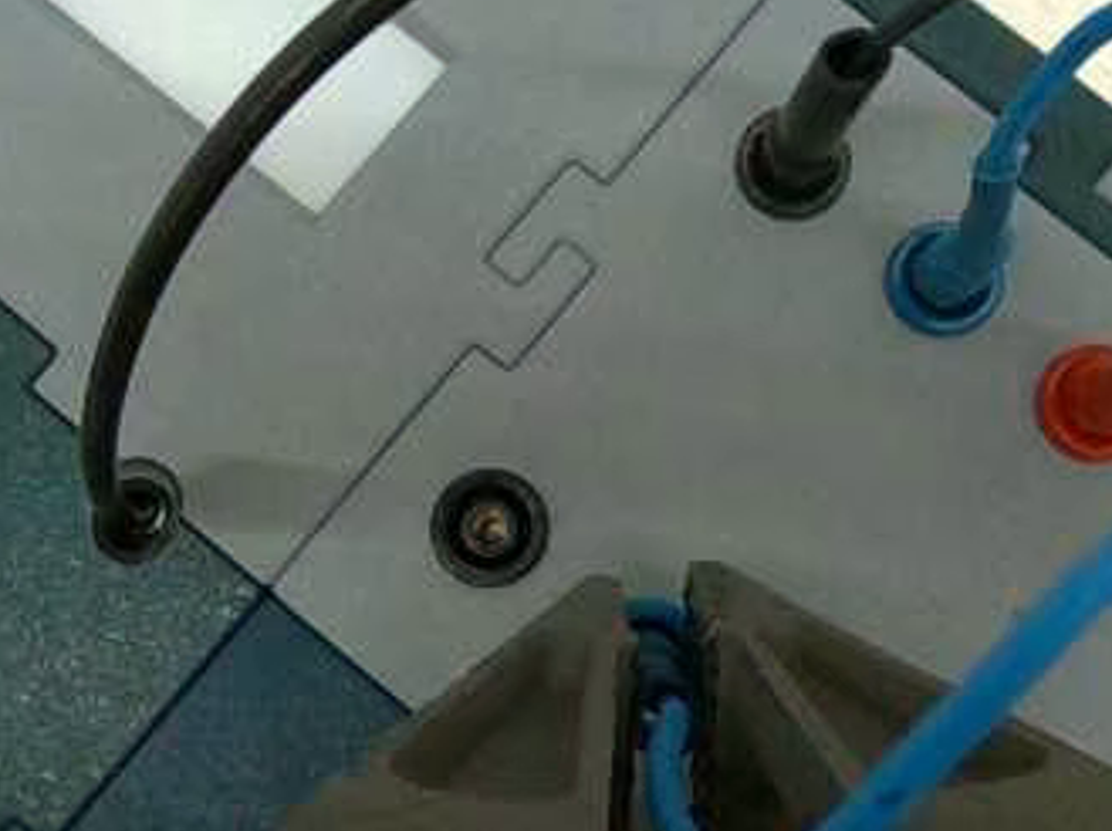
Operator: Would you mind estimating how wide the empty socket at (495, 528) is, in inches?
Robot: about 0.5 in
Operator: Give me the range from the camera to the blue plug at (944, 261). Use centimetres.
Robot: about 15.9 cm
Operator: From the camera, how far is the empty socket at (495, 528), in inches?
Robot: about 6.5 in
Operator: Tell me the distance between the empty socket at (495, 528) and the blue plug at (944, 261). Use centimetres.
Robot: about 5.9 cm
